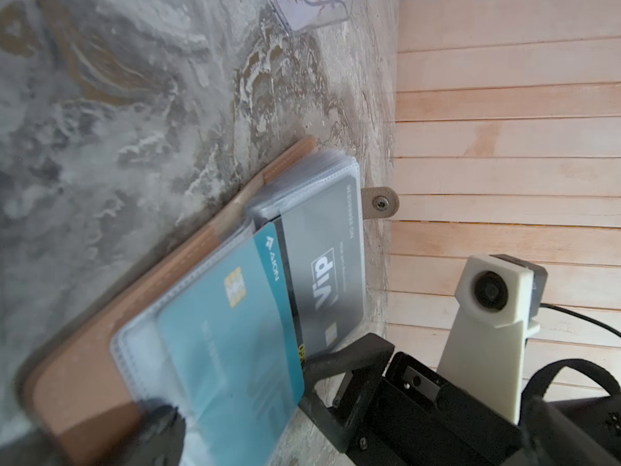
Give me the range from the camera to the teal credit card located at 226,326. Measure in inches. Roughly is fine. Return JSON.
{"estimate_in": 4}

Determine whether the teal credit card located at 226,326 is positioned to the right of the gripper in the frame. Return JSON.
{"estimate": false}

